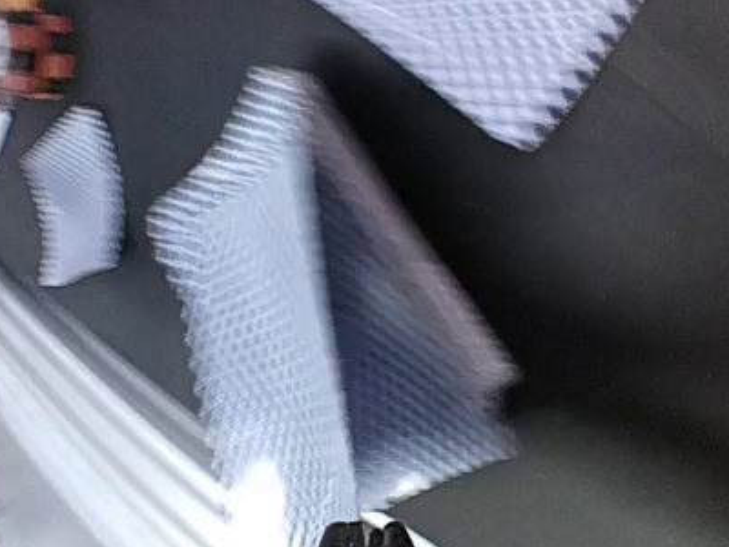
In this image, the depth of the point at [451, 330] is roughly 121 millimeters.
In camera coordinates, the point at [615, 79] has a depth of 100 millimeters.
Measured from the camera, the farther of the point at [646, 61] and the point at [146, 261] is the point at [146, 261].
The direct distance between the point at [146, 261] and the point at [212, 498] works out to 95 millimeters.
